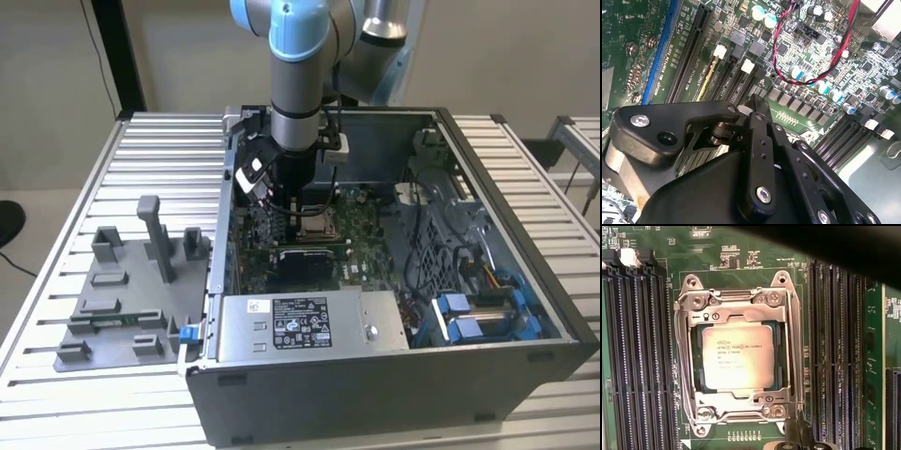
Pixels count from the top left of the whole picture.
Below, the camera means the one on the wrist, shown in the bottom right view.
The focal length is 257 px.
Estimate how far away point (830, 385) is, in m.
0.159
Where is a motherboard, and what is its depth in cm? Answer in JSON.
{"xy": [880, 315], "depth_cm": 12.9}
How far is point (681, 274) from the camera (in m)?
0.156
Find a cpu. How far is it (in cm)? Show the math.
Location: (739, 357)
Endpoints: (702, 357), (774, 354)
Apparent size = √((774 - 702)² + (357 - 354)²) = 72 px
True size ≈ 4.3 cm
Depth = focal length · true size / apparent size = 257 · 4.3 / 72 = 15.3 cm
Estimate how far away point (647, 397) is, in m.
0.162
